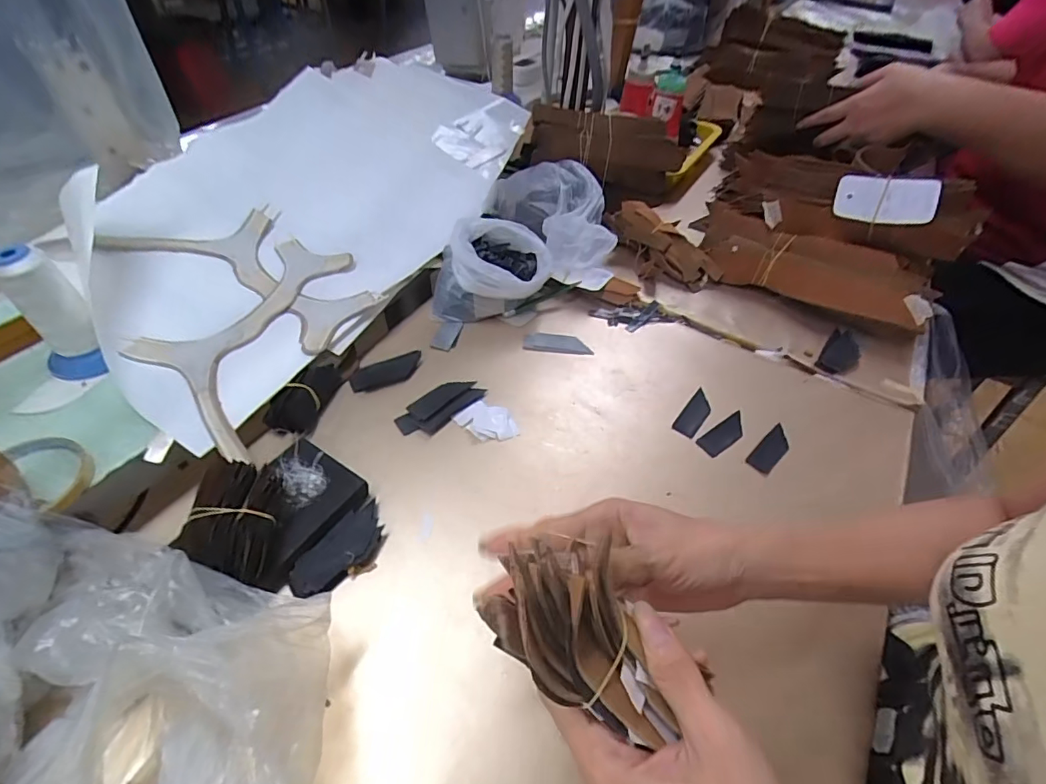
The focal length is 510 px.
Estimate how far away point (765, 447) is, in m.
0.495
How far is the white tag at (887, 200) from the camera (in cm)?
61.7
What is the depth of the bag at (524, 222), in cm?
64.9
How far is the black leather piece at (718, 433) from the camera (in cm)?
50.4
